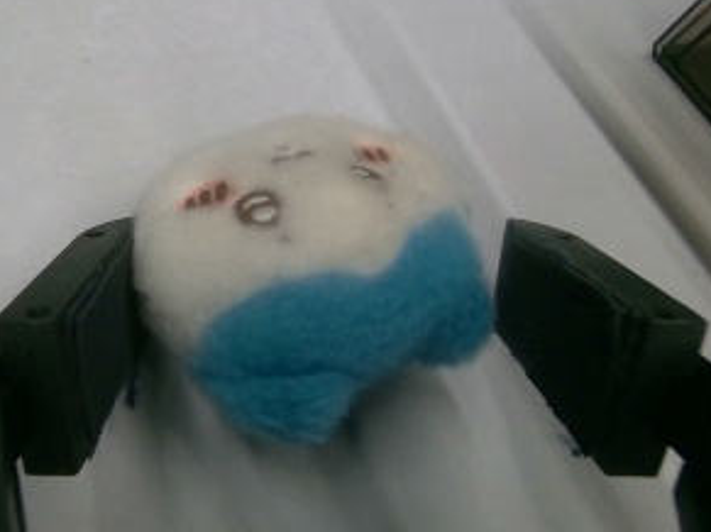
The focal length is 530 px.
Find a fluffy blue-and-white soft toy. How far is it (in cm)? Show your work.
Pixel: (309, 269)
Edges: (153, 330), (464, 226)
Size in the image = sqrt((464 - 153)^2 + (330 - 226)^2) = 328 px
Actual size ≈ 5.2 cm
Distance = focal length * actual size / size in the image = 530 * 5.2 / 328 = 8.4 cm
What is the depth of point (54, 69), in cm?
13.0
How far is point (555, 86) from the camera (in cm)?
17.1
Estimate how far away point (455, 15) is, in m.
0.178
